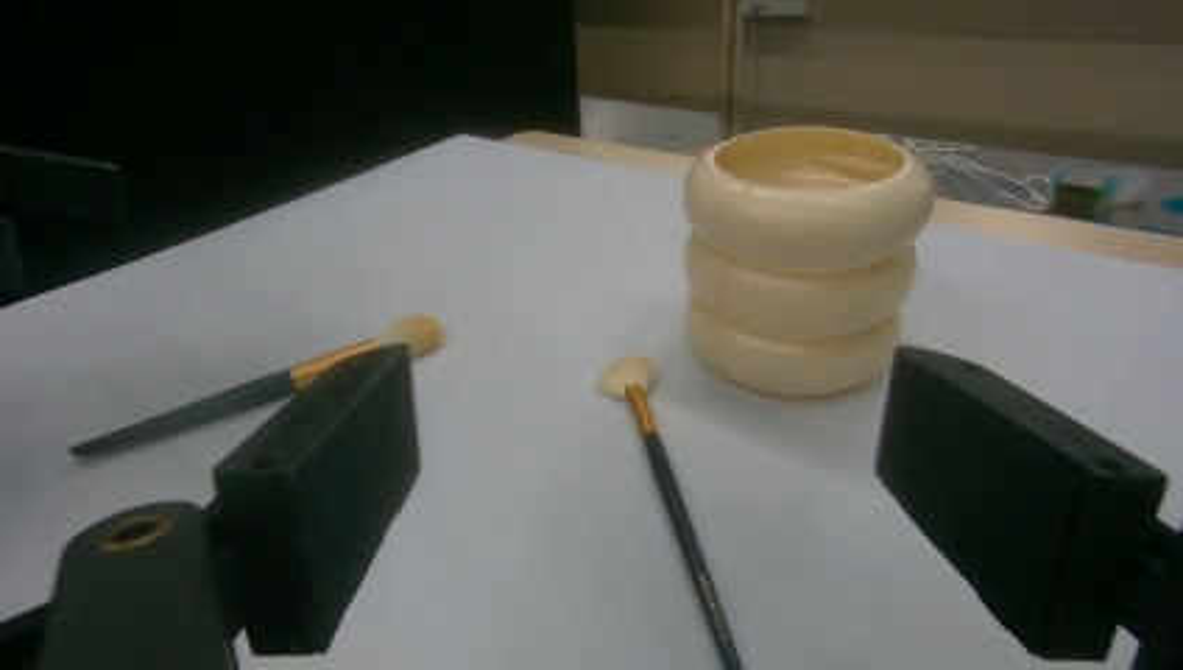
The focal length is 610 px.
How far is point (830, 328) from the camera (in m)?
0.25
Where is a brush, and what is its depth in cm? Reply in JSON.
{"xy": [171, 422], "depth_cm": 30.2}
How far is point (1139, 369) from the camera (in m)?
0.28
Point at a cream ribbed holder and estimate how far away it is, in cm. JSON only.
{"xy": [807, 199], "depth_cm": 23.0}
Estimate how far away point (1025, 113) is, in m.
1.40
